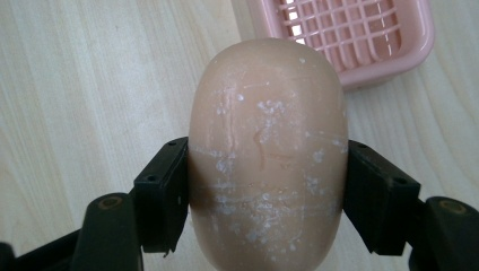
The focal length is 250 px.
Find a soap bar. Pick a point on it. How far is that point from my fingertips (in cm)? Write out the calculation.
Where the fingertips would meet: pixel (258, 149), depth ≈ 11.2 cm
Soap bar: pixel (268, 139), depth ≈ 7.0 cm
Ahead = object depth − fingertip depth = 7.0 − 11.2 = -4.2 cm
Right of the fingertips ≈ -0.1 cm
Down from the fingertips ≈ -0.5 cm
Total distance = √(ahead² + right² + down²) = √((-4.2)² + (-0.1)² + (-0.5)²) = 4.2 cm
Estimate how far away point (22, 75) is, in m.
0.164
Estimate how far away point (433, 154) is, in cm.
15.9
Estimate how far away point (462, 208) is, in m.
0.063
